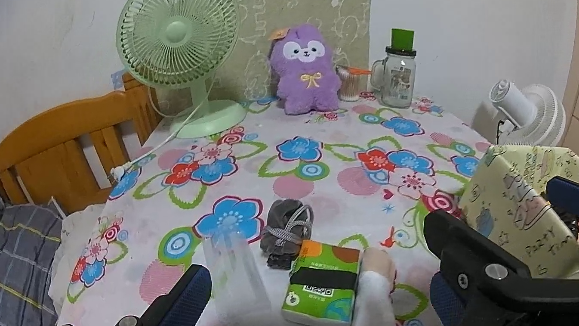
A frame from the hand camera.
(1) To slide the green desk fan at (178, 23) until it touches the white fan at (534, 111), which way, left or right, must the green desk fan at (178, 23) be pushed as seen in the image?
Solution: right
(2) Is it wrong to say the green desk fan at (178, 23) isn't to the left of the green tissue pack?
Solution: yes
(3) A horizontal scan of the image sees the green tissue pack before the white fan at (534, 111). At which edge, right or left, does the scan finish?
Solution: right
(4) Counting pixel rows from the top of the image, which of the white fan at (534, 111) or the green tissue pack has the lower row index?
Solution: the white fan
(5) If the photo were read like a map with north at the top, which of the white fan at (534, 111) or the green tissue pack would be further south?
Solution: the green tissue pack
